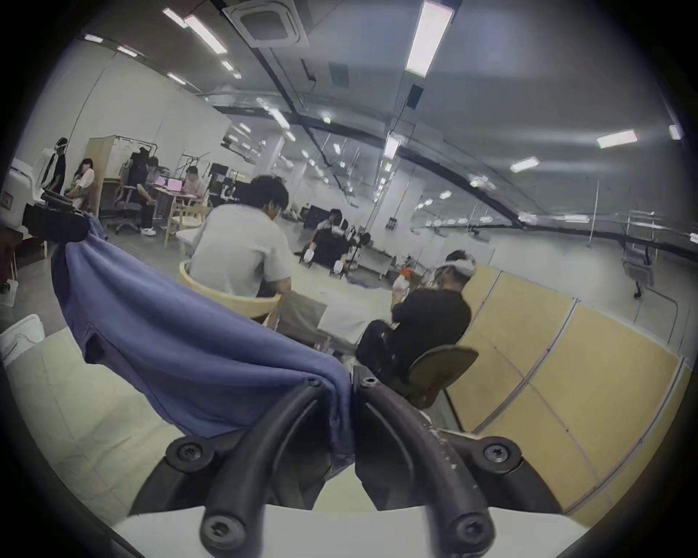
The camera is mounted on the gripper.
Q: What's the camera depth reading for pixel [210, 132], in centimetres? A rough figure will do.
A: 387 centimeters
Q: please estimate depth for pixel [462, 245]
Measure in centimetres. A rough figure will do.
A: 297 centimeters
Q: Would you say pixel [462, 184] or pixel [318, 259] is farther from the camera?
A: pixel [462, 184]
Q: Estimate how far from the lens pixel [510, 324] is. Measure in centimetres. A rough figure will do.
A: 136 centimeters
